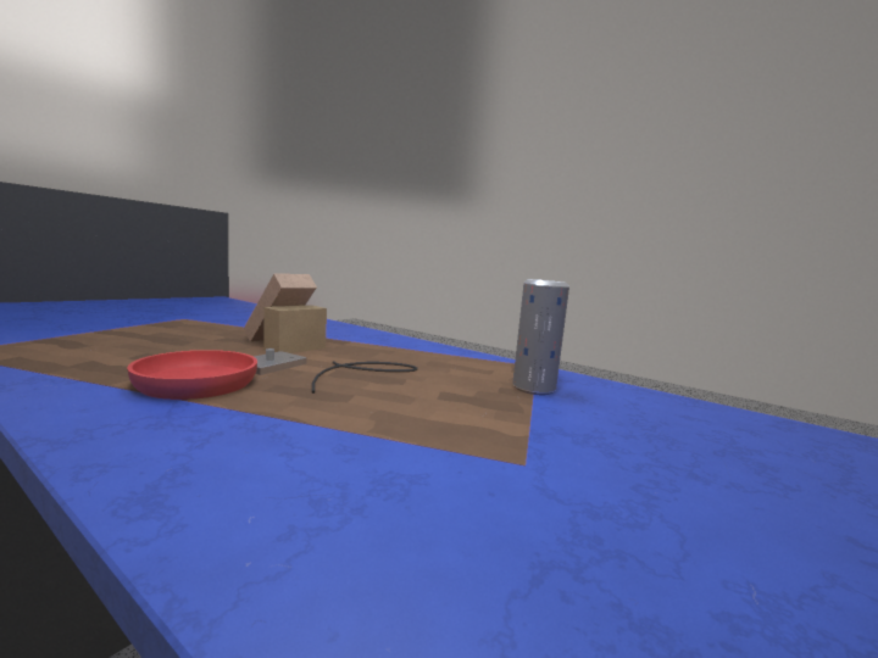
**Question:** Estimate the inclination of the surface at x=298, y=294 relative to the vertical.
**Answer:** 41 deg

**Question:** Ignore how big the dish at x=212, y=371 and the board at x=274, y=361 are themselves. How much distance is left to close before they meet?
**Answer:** 0.6 centimetres

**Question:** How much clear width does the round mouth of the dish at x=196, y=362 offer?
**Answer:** 10.9 centimetres

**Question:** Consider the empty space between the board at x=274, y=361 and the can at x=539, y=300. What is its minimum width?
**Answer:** 26.8 centimetres

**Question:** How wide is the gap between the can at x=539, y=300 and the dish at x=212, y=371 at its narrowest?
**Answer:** 29.6 centimetres

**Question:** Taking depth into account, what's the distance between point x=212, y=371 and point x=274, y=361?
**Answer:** 7.0 centimetres

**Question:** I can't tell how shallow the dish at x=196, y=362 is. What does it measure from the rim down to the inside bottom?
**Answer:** 1.7 centimetres

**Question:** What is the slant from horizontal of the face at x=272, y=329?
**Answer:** 90 deg

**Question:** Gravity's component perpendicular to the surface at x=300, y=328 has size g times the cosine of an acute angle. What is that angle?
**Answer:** 90 deg

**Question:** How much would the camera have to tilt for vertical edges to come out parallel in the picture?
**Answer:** 10 deg

